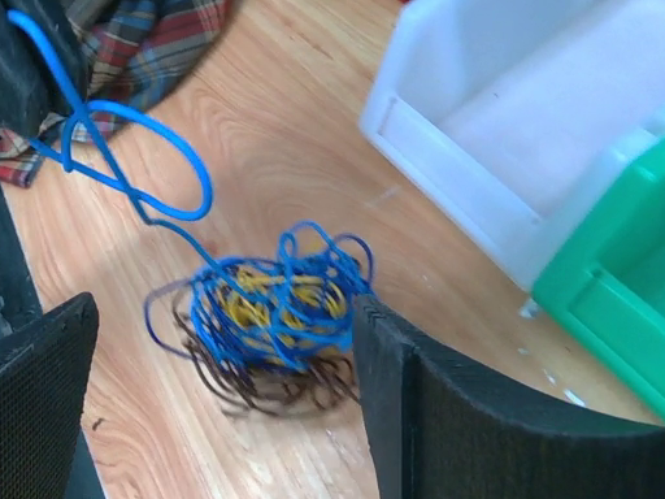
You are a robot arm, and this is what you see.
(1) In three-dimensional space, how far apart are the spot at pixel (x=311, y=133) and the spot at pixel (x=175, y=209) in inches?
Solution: 3.9 in
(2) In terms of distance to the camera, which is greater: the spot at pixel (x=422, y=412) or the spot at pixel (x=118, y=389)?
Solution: the spot at pixel (x=118, y=389)
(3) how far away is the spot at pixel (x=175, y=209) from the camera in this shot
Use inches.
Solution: 13.6 in
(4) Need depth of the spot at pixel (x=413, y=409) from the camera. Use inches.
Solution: 3.9 in
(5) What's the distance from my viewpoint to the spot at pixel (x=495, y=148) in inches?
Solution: 12.0 in
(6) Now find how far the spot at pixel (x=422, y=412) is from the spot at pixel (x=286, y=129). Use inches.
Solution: 11.0 in
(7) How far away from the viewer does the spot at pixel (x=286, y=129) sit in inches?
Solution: 13.9 in
